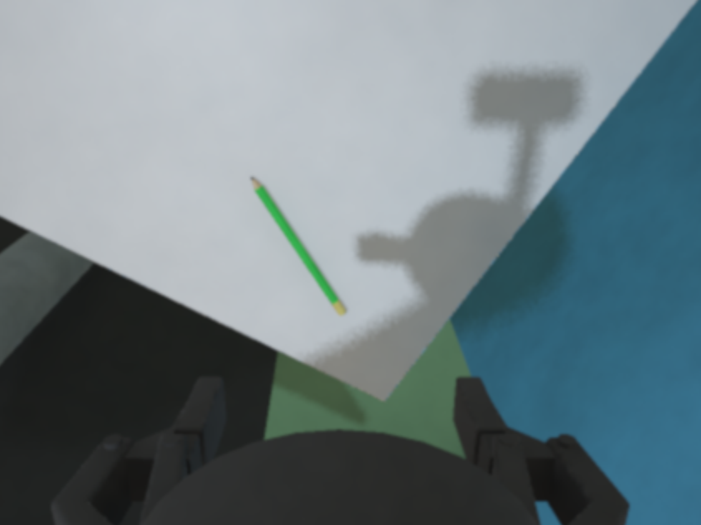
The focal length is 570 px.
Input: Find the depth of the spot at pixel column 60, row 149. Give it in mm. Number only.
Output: 407
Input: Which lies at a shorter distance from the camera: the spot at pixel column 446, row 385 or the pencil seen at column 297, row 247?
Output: pencil seen at column 297, row 247
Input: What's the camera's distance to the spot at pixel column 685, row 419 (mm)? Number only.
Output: 404
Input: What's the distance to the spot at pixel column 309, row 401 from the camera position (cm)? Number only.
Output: 140.4
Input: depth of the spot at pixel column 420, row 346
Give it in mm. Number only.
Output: 483
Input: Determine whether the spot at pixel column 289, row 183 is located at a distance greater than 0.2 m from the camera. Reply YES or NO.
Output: YES
